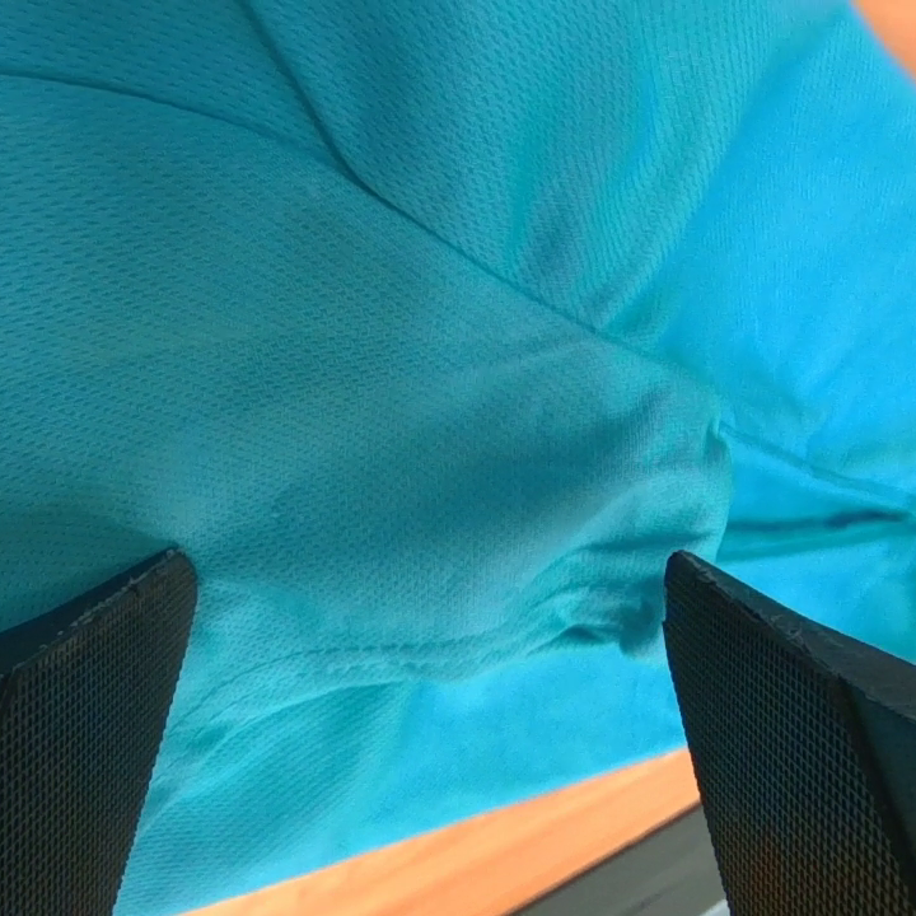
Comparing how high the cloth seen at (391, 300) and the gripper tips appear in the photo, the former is higher.
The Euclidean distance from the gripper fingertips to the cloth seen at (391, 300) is 4.8 cm.
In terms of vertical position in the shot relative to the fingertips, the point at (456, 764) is further down.
